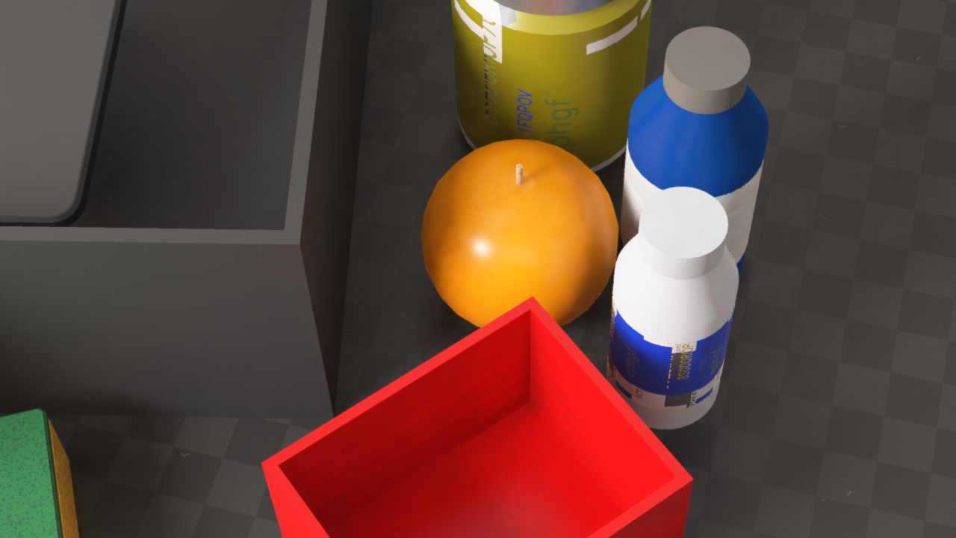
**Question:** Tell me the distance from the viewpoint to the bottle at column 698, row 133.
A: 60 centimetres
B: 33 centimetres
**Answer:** A

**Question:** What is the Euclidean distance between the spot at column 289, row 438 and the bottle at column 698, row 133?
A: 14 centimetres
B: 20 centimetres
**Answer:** B

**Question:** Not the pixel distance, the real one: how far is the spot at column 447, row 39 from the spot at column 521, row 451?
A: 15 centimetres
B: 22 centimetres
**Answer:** B

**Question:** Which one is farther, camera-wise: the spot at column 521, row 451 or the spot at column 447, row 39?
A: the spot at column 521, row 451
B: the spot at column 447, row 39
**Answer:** B

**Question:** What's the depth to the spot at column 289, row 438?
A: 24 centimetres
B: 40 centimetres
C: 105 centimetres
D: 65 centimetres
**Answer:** D

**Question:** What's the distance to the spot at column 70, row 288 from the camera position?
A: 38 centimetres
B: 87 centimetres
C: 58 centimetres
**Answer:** C

